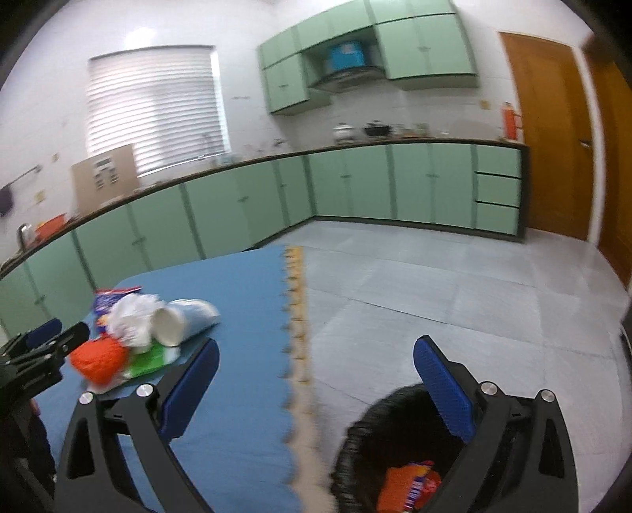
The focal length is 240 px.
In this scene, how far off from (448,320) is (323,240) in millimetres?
1307

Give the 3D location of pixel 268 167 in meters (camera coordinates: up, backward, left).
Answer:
(0.920, -2.027, 0.437)

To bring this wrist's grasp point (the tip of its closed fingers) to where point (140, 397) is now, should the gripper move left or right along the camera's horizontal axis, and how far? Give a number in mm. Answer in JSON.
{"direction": "left", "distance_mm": 59}

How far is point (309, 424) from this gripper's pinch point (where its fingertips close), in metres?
0.11

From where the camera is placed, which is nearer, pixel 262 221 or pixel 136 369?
pixel 136 369

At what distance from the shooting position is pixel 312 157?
2.32 meters

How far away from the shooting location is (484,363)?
2.218 ft

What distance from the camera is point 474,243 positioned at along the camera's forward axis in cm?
153.5

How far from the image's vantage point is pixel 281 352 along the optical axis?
24.5cm

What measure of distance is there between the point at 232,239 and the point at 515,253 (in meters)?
2.19

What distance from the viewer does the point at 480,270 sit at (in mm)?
1219

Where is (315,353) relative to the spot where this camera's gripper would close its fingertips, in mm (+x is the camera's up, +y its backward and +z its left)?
(-293, -774, 8)

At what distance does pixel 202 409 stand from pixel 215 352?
140 mm

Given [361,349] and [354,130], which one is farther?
[354,130]

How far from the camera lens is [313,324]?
1.07 metres

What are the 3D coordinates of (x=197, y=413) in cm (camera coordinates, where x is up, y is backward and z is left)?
(-13.9, -18.1, 11.4)

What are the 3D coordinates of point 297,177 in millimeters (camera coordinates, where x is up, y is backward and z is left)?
(934, -2348, 199)

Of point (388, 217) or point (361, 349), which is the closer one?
point (361, 349)

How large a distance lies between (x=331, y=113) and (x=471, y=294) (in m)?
2.53

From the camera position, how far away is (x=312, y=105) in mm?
2372

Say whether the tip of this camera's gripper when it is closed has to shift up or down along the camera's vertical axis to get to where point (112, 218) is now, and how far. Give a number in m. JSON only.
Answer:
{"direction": "up", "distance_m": 0.356}

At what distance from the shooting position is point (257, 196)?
2.00 meters

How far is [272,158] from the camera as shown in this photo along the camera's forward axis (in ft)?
6.75

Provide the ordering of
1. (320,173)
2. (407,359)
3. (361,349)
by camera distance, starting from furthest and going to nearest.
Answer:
(320,173), (361,349), (407,359)

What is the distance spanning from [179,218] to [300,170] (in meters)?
1.34

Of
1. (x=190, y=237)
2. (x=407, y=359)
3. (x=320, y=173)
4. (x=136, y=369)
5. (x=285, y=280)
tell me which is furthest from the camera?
(x=320, y=173)

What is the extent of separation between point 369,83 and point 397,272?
6.996 feet
